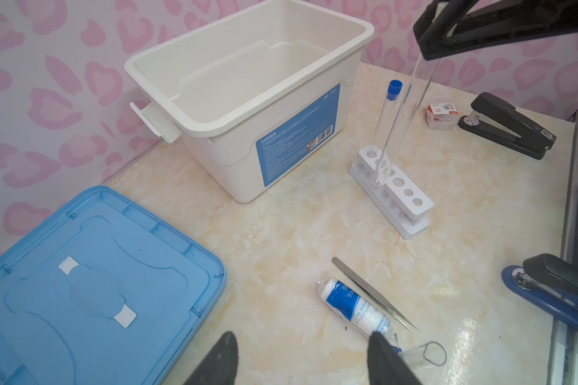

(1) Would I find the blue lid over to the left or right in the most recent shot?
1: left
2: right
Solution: 1
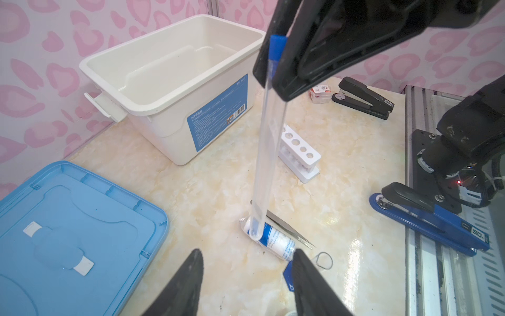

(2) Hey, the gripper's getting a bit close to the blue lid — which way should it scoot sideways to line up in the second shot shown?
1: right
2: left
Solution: 2
